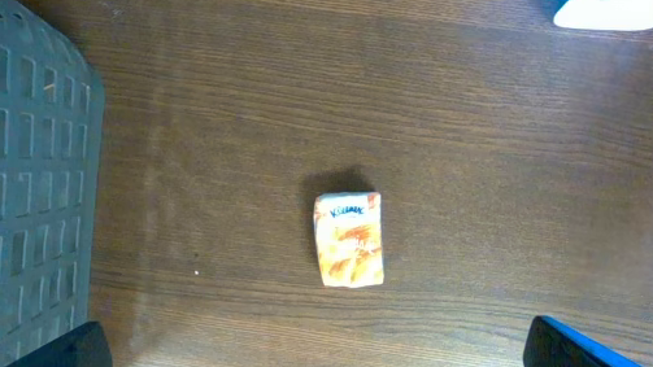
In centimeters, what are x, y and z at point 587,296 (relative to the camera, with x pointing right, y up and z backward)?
(23.0, -10.0, -36.9)

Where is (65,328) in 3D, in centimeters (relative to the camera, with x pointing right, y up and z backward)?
(-20.5, -11.4, -32.2)

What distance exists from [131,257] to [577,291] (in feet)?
1.306

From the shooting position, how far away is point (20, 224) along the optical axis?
0.838 feet

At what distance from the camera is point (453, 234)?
0.370 metres

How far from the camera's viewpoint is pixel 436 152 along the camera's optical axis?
36.9 centimetres

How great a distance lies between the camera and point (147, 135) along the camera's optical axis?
374 millimetres

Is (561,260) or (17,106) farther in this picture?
(561,260)

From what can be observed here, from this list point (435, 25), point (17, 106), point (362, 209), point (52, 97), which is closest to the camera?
point (17, 106)

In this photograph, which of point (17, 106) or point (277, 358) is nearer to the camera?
point (17, 106)

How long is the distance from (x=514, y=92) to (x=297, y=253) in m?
0.234

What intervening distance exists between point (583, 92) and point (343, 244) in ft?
0.802

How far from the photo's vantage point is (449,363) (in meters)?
0.373

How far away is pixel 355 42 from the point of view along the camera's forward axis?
0.368 metres

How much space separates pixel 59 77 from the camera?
0.284 m

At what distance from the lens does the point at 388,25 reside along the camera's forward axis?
0.367 metres

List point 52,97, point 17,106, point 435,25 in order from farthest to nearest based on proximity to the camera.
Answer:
point 435,25 > point 52,97 > point 17,106

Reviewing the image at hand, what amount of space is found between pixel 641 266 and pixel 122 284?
462 millimetres

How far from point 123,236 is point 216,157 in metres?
0.111

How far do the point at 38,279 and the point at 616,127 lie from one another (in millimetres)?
468

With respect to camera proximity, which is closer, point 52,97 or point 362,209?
point 52,97

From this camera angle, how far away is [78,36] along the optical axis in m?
0.372

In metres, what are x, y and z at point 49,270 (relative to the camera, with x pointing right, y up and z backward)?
(-0.197, -0.062, -0.293)
